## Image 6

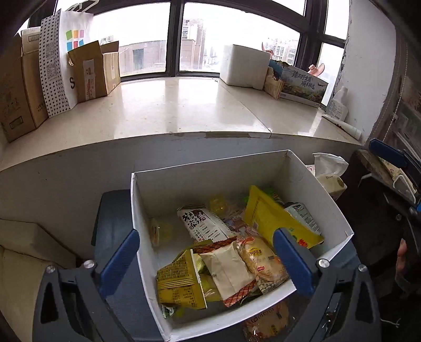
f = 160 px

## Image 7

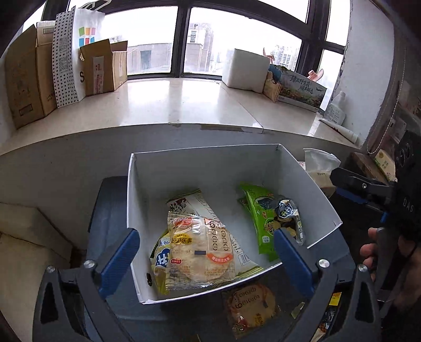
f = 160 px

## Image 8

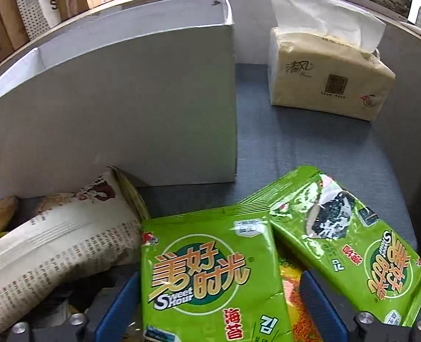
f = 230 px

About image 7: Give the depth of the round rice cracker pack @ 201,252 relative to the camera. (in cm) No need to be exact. 18cm
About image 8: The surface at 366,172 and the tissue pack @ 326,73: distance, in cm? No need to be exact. 11cm
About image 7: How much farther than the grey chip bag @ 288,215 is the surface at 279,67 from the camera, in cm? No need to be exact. 27cm
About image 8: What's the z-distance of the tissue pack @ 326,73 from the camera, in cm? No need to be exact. 19cm
